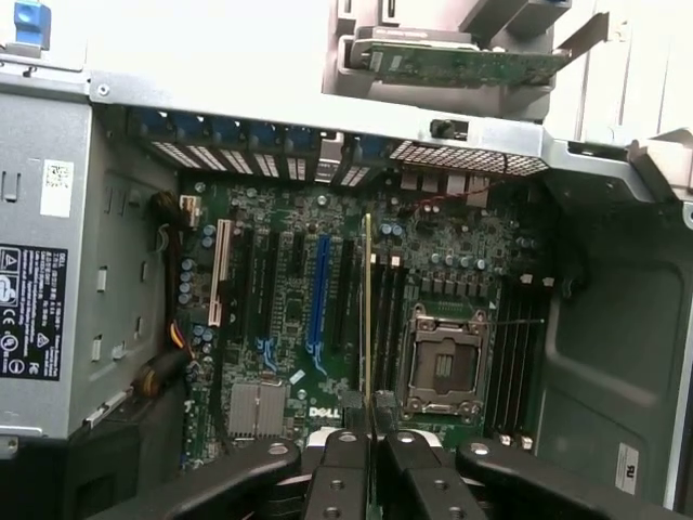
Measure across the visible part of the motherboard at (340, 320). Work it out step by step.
Real size ≈ 28.7 cm
Endpoints: (176, 319), (516, 323)
Size in the image = √((516 − 176)² + (323 − 319)²) = 340 px
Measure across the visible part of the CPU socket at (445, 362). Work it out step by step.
Real size ≈ 8.2 cm
Endpoints: (439, 413), (451, 319)
Size in the image = √((451 − 439)² + (413 − 319)²) = 95 px
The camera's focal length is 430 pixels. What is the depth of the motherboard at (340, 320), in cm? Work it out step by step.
Depth = focal length × real size / size in the image = 430 × 28.7 / 340 = 36.3 cm
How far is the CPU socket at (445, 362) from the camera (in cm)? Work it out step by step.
Depth = focal length × real size / size in the image = 430 × 8.2 / 95 = 37.1 cm
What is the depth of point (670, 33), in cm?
40.0
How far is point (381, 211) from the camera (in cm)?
36.3
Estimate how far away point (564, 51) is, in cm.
30.4
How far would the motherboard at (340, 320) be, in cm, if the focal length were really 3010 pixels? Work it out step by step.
Depth = focal length × real size / size in the image = 3010 × 28.7 / 340 = 254.1 cm
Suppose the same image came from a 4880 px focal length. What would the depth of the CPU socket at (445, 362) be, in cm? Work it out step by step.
Depth = focal length × real size / size in the image = 4880 × 8.2 / 95 = 421.2 cm
